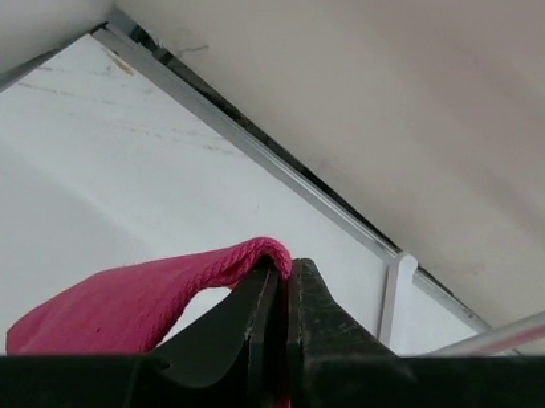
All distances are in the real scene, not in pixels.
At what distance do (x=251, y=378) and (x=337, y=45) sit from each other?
0.570 meters

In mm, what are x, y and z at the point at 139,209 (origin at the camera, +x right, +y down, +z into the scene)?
(-140, 7, 561)

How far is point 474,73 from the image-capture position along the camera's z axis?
56.4 cm

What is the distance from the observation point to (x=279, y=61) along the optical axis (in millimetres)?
646

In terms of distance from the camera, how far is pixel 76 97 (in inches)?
23.31

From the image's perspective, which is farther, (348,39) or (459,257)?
(459,257)

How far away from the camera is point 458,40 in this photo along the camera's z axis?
54.7cm

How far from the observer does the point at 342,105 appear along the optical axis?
2.144 feet

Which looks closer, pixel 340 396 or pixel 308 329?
pixel 340 396

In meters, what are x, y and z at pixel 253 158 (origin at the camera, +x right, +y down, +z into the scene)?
(-0.024, -0.060, 0.694)

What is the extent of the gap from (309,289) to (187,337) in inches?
1.31

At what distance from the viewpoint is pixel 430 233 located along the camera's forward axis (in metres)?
0.734

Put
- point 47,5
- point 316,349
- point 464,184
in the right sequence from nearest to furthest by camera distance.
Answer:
point 316,349, point 47,5, point 464,184

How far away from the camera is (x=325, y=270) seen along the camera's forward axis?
0.657 m

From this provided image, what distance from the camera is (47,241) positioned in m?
0.491

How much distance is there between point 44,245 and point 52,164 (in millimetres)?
91

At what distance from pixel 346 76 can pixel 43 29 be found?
0.352 metres

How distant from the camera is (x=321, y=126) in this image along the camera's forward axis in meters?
0.686

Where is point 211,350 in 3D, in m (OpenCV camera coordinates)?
(-0.009, 0.023, 0.081)

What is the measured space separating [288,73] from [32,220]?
341 mm

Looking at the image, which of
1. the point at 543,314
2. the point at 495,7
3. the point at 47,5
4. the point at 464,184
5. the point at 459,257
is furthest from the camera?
the point at 459,257

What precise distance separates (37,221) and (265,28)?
335 millimetres

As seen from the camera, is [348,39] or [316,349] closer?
[316,349]
